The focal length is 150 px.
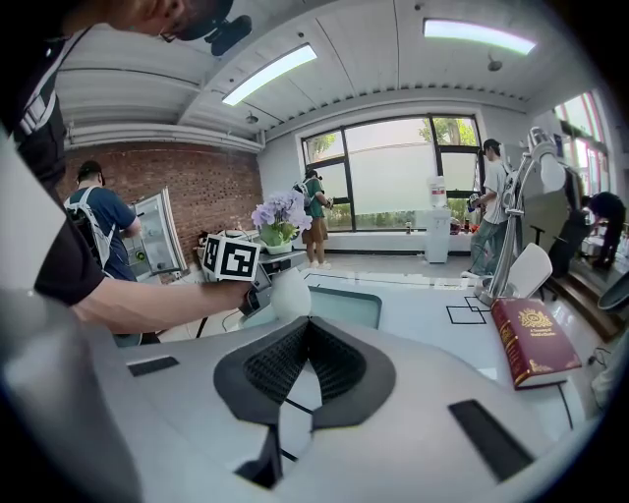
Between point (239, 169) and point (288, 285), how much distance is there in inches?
132.20

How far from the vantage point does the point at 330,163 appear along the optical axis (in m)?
2.80

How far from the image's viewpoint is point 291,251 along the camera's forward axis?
1.081 feet

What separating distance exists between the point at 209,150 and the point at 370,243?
3.50 m

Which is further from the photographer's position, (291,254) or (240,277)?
(291,254)

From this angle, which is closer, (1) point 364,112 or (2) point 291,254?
(2) point 291,254

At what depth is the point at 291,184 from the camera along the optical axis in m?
3.02

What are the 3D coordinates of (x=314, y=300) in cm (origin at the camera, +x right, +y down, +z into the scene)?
(0.3, 16.5, 44.5)

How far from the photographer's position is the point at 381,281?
48.5cm

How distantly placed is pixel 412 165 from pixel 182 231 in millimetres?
4081

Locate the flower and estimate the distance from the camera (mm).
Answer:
(277,215), 286 mm

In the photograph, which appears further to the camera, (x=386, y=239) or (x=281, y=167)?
(x=281, y=167)

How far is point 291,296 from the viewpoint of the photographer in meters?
0.33

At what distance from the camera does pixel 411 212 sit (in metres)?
2.48

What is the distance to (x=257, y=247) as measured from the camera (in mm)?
237

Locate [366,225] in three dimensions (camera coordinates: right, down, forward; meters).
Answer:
(1.085, -0.438, 2.922)

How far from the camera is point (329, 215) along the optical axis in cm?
316.4

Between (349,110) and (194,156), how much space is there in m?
2.82
